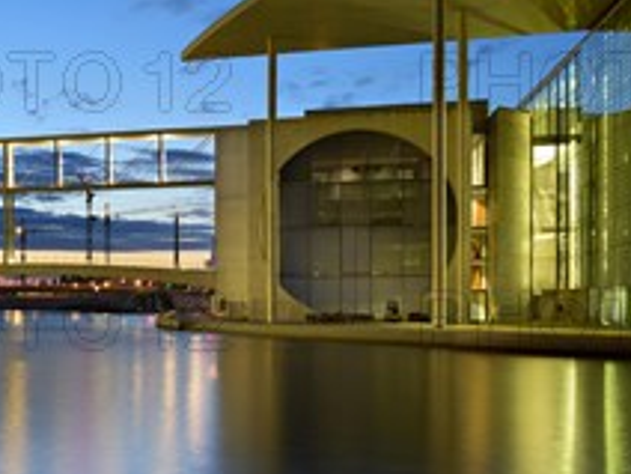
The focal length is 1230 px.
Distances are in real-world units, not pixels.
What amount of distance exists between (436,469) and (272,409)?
5.55 metres

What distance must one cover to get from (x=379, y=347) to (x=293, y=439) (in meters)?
25.0

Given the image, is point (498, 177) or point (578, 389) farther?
point (498, 177)

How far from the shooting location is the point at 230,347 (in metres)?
36.7

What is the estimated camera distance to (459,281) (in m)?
50.5

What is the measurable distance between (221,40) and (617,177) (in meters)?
17.7

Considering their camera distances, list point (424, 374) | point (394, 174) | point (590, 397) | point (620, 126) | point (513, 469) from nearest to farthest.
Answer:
point (513, 469) → point (590, 397) → point (424, 374) → point (620, 126) → point (394, 174)

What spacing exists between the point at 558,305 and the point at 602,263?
15.7 feet

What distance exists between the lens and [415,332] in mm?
39258

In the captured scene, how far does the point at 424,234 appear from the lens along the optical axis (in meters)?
55.6

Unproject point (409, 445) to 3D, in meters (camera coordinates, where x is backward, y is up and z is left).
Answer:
(-12.84, -2.10, -0.92)

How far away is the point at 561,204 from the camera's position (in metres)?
55.8

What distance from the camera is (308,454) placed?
11935 mm

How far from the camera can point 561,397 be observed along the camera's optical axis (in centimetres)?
1924

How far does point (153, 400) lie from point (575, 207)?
3893 cm

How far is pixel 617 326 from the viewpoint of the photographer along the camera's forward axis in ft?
149

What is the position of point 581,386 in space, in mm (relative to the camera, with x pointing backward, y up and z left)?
(-21862, -2500, -4411)

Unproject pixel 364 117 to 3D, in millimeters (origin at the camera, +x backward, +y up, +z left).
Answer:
(-55683, 5307, -2107)

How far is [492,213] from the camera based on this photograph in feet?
186

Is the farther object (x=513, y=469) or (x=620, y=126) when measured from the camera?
(x=620, y=126)

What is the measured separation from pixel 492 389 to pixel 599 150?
30864 millimetres

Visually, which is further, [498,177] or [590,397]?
[498,177]

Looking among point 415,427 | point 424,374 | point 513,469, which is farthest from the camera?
point 424,374
